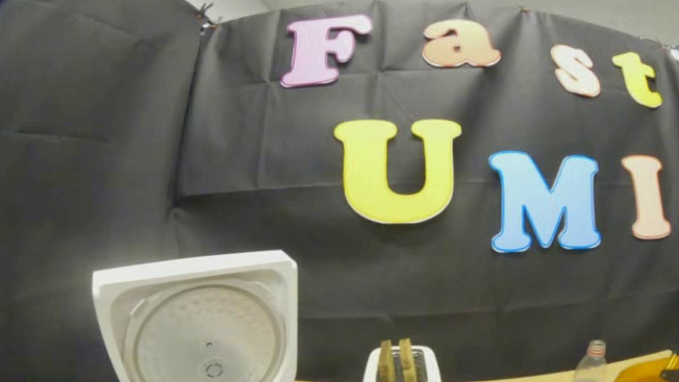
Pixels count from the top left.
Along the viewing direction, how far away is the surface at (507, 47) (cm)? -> 93.3 centimeters
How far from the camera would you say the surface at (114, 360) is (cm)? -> 25.6 centimeters
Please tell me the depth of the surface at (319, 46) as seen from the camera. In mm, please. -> 1050 millimeters
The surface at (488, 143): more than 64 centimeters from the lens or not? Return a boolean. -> true
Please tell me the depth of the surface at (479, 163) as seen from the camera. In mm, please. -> 900 millimeters
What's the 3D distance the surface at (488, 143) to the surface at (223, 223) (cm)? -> 83.7 centimeters
